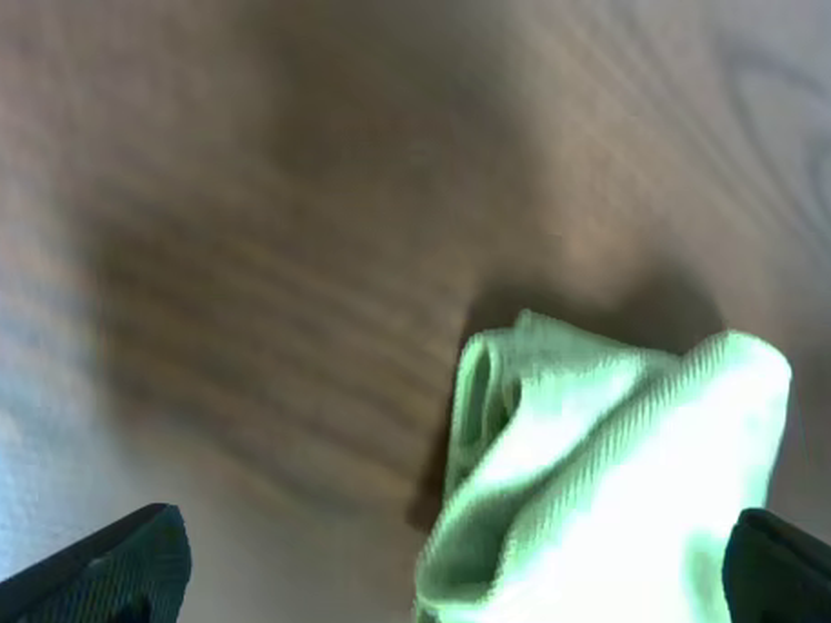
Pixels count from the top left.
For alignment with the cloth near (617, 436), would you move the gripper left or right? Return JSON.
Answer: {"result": "right"}
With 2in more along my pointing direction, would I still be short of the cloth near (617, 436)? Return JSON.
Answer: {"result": true}
